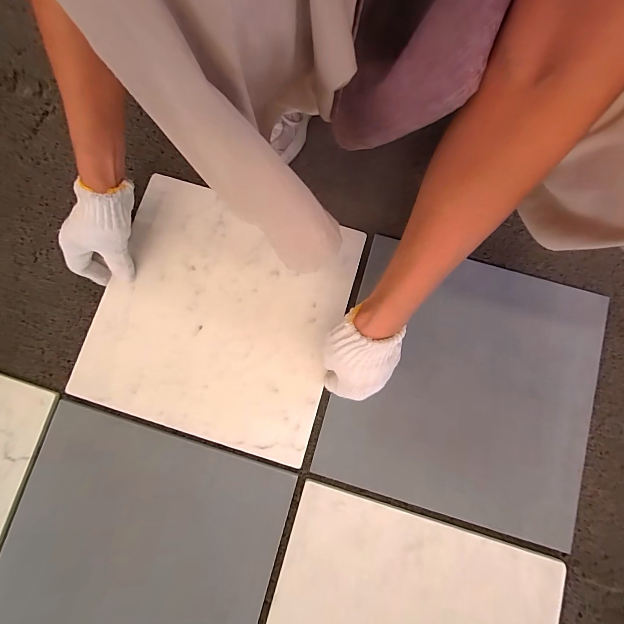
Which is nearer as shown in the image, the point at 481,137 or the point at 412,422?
the point at 481,137

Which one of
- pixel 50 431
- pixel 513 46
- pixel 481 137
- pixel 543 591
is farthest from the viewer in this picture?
pixel 50 431

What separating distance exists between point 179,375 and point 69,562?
231 millimetres

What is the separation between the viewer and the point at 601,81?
155mm

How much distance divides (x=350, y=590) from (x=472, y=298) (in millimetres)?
358

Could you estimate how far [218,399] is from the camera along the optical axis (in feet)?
1.405

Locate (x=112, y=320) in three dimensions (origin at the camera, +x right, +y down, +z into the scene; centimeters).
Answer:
(-25.4, 0.9, 44.6)

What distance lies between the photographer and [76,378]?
17.44 inches

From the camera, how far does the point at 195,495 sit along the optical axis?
43.0cm

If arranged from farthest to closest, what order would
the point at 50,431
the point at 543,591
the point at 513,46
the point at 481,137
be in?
the point at 50,431, the point at 543,591, the point at 481,137, the point at 513,46

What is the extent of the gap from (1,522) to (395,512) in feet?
1.523

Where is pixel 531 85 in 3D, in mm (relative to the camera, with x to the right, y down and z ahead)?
(113, -117, 168)

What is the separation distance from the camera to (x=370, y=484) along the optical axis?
1.324 ft

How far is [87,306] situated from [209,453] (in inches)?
9.96

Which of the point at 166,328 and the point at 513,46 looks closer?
the point at 513,46

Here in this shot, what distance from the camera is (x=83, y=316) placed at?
0.464 meters

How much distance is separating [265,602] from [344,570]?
0.097 m

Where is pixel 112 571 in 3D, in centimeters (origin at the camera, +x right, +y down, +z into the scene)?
(-22.4, 29.0, 40.8)

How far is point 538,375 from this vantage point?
40.0 cm

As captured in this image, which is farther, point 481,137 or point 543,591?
point 543,591

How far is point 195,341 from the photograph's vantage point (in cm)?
44.0

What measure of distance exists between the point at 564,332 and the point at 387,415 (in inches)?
9.28

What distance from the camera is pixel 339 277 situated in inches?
17.19
